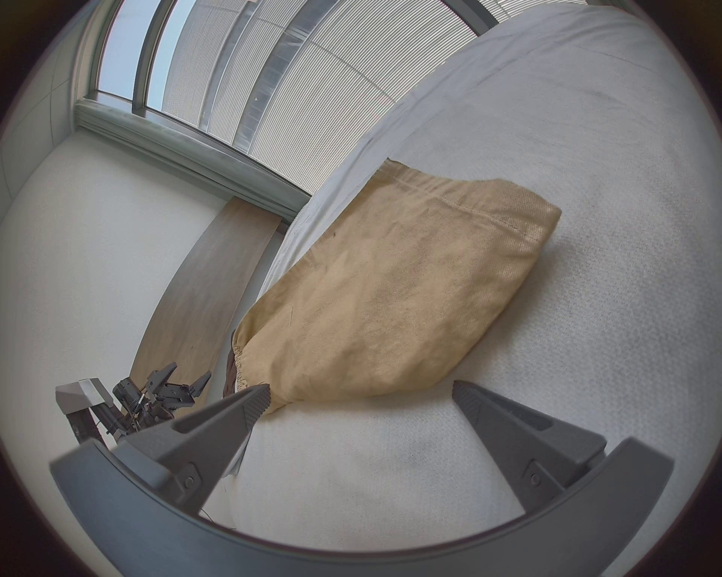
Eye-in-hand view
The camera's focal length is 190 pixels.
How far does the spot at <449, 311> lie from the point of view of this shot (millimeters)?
roughly 85 mm
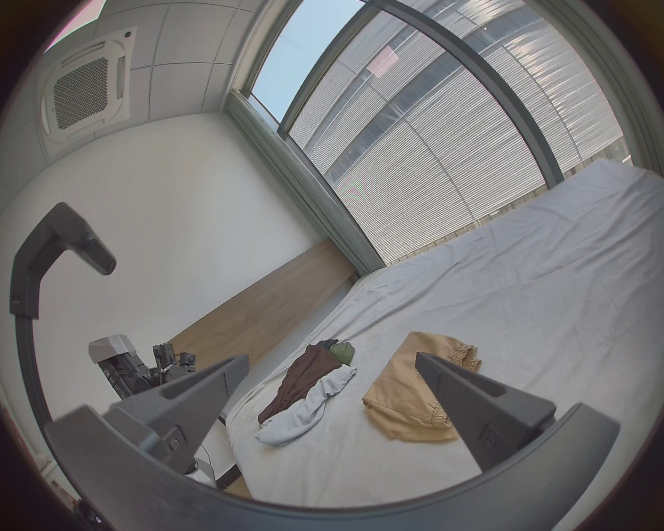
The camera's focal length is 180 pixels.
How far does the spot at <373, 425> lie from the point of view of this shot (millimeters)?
roughly 322 mm
